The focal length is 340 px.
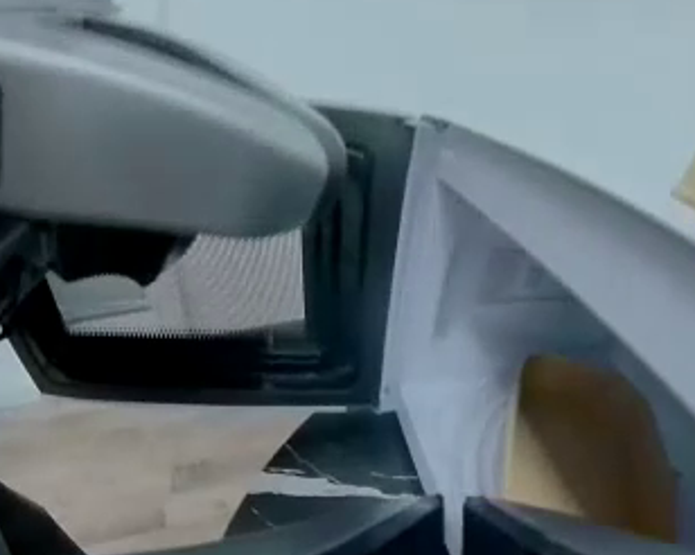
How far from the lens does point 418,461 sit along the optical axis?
0.809 ft

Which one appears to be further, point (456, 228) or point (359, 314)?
point (359, 314)

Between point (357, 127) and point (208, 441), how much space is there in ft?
3.614

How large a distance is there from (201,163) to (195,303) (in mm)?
227

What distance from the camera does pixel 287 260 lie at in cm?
24.8

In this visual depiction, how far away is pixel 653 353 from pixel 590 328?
0.301m

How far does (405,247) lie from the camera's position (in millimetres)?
219

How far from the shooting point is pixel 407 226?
0.695 ft

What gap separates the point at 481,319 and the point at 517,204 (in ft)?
0.639

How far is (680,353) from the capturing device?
4.4 cm

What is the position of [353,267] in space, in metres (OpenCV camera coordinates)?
(0.004, -0.007, 0.235)

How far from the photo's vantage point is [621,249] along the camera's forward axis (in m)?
0.060

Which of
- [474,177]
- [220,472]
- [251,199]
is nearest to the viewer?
[251,199]

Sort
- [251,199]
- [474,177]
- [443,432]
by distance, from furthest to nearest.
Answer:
[443,432] > [474,177] > [251,199]

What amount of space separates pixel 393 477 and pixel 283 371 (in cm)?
12.7

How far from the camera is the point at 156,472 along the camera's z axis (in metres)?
0.906

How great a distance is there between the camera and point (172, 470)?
3.006ft

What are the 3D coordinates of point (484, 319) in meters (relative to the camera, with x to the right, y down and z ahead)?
(0.119, 0.036, 0.280)

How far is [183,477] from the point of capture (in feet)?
2.959

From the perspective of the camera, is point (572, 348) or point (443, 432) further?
point (572, 348)

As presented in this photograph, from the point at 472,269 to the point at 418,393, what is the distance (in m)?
0.117

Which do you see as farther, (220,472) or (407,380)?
(220,472)

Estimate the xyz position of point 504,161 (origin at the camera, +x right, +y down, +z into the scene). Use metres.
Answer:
(0.054, -0.044, 0.112)
